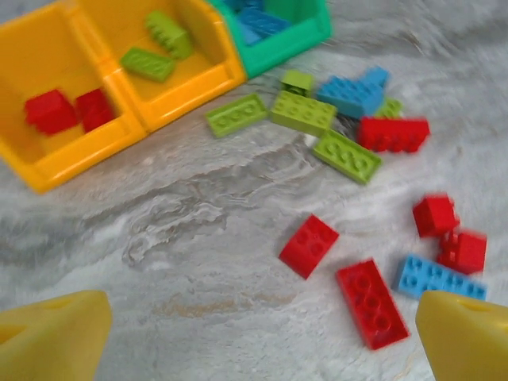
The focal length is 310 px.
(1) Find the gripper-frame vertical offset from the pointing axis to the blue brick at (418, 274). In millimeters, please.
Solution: down: 98
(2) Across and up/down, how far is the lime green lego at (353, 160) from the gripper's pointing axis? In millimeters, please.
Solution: right: 92; down: 36
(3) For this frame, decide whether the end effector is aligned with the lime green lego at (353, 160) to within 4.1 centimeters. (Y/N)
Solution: N
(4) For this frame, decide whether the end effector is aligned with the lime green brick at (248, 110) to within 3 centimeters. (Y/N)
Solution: Y
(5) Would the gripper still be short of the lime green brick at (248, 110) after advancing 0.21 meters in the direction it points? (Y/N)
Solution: Y
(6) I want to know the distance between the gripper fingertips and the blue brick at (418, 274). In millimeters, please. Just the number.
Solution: 208
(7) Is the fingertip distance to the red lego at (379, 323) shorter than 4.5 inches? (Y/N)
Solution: N
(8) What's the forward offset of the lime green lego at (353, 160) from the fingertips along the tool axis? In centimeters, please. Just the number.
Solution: 22.8
